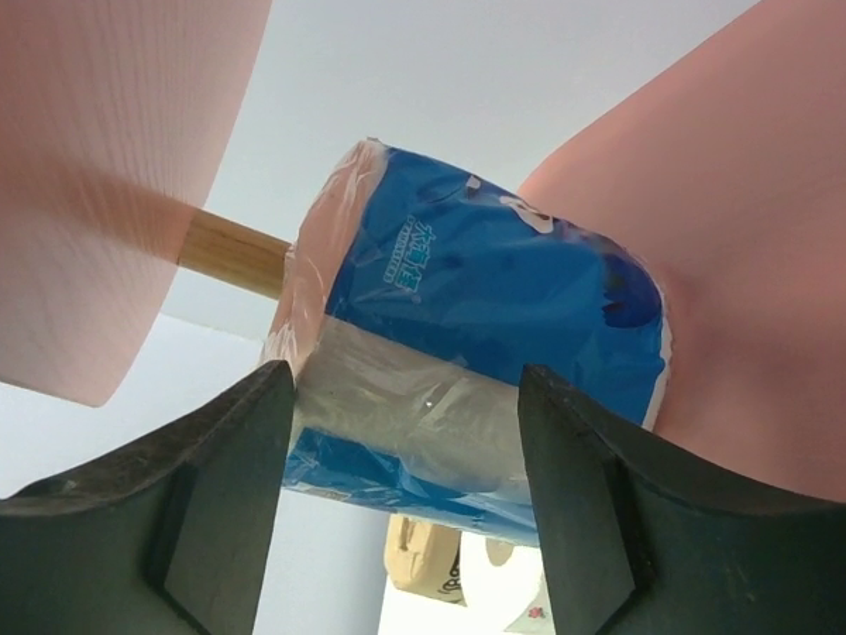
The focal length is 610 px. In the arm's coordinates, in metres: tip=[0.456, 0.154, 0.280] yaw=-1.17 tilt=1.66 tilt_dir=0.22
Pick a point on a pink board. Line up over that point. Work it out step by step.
Pink board: at (801, 170)
Where the gripper would land: (404, 370)
Offset right in the picture: about 0.075 m
Offset up in the picture: about 0.040 m
Picture right, in the arm's axes = (cos(yaw), sin(yaw)) = (cos(-1.17), sin(-1.17)) = (0.390, -0.921)
Picture up, in the arm's axes = (-sin(yaw), cos(yaw)) = (0.921, 0.390)
Move = offset right * picture right + offset up * picture up = 0.075 * (0.390, -0.921) + 0.040 * (0.921, 0.390) = (0.066, -0.053) m
Target = tip + move = (0.456, 0.154) + (0.066, -0.053) = (0.522, 0.101) m
Distance to move = sqrt(0.066^2 + (-0.053)^2) = 0.085 m
Lined up before moving (within 0.02 m)? 0.085 >= 0.02, so no
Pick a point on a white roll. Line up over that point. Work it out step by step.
White roll: at (502, 575)
Where the gripper would land: (404, 370)
Offset right in the picture: about -0.202 m, after correcting for the viewing angle (in raw pixels, the point is right of the landing spot)
Offset up in the picture: about 0.077 m, after correcting for the viewing angle (in raw pixels, the point is below the landing spot)
Picture right, in the arm's axes = (cos(yaw), sin(yaw)) = (cos(-1.17), sin(-1.17)) = (0.390, -0.921)
Picture up, in the arm's axes = (-sin(yaw), cos(yaw)) = (0.921, 0.390)
Move = offset right * picture right + offset up * picture up = -0.202 * (0.390, -0.921) + 0.077 * (0.921, 0.390) = (-0.008, 0.216) m
Target = tip + move = (0.456, 0.154) + (-0.008, 0.216) = (0.448, 0.370) m
Distance to move = sqrt((-0.008)^2 + 0.216^2) = 0.216 m
Lined up before moving (within 0.02 m)? 0.216 >= 0.02, so no
